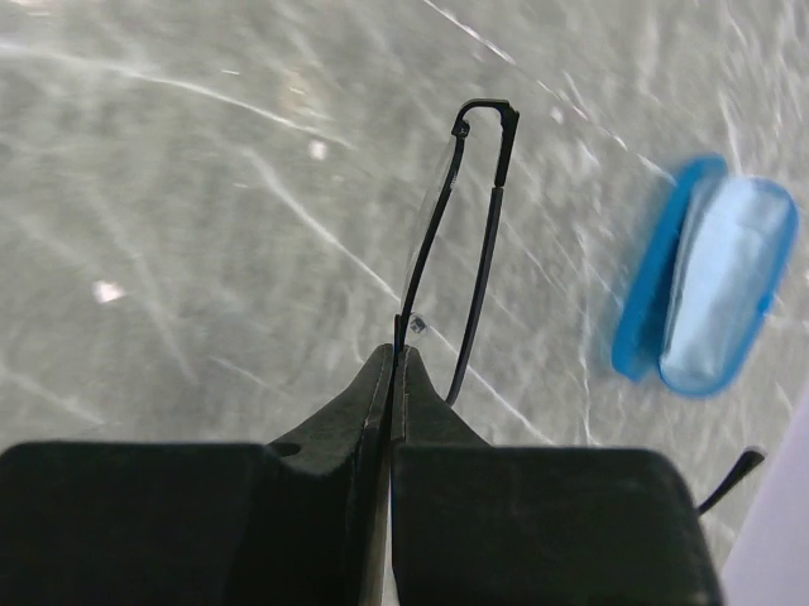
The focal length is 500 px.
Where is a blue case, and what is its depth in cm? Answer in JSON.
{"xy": [695, 309], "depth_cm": 36.4}
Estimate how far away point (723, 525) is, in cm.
51.7
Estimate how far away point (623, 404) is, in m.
0.381
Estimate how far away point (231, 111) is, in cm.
20.5
